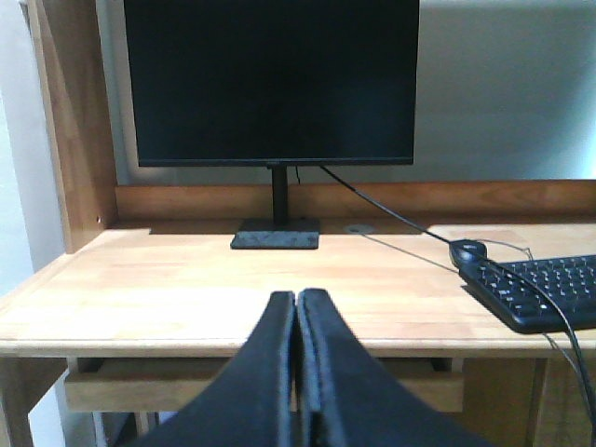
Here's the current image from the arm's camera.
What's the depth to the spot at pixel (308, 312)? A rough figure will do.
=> I'd say 4 inches.
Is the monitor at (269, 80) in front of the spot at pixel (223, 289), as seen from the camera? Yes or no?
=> No.
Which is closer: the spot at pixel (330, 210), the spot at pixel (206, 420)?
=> It's the spot at pixel (206, 420).
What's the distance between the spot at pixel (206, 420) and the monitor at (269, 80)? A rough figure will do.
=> It's about 33 inches.
